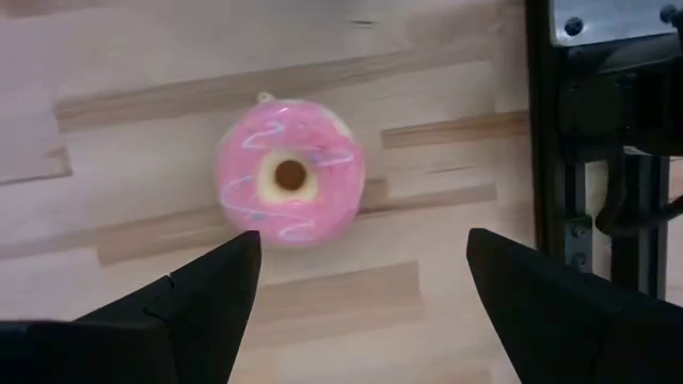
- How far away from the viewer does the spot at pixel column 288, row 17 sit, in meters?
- 0.203 m
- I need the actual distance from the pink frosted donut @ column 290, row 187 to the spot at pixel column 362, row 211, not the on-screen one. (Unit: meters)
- 0.056 m
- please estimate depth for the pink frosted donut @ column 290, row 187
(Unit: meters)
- 0.197 m
